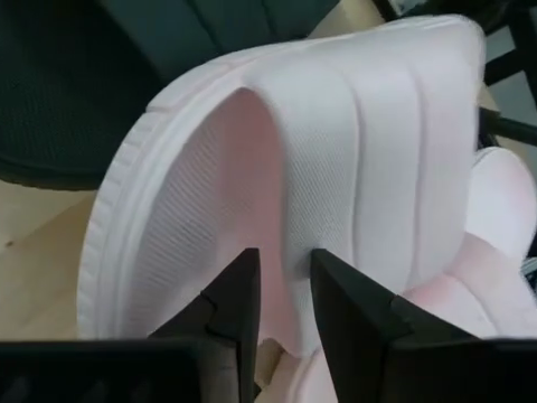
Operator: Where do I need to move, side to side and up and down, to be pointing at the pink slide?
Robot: right by 0.0 in and up by 1.4 in
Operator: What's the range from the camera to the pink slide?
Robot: 4.0 in
